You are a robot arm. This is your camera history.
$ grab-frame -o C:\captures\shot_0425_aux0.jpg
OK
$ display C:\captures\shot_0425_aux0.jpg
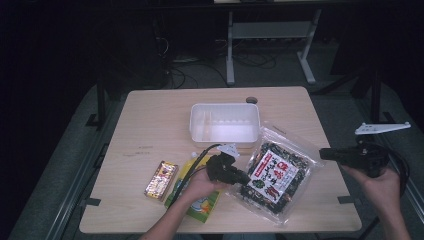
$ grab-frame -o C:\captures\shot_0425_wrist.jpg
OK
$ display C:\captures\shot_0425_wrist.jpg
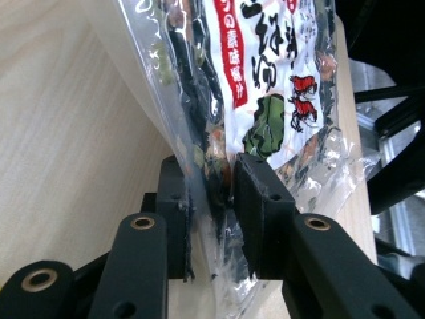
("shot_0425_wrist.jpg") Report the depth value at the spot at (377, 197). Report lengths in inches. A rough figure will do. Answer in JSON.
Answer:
{"estimate_in": 17}
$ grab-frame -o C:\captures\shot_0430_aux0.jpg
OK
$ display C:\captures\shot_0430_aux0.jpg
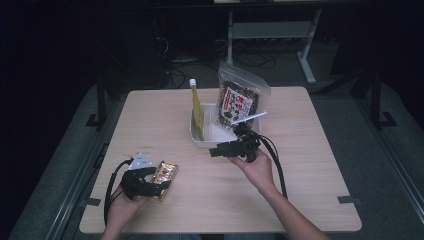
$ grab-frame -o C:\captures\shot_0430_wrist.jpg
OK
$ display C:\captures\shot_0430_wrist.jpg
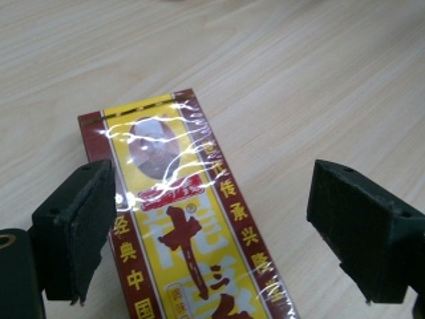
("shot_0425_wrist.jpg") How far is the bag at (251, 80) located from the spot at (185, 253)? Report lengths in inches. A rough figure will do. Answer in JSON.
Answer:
{"estimate_in": 3}
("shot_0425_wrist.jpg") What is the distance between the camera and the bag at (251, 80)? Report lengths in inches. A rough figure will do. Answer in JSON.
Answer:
{"estimate_in": 4}
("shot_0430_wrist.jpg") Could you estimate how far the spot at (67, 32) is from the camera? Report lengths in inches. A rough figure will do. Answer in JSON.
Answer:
{"estimate_in": 7}
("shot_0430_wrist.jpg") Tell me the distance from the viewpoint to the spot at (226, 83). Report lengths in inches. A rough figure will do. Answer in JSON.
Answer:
{"estimate_in": 7}
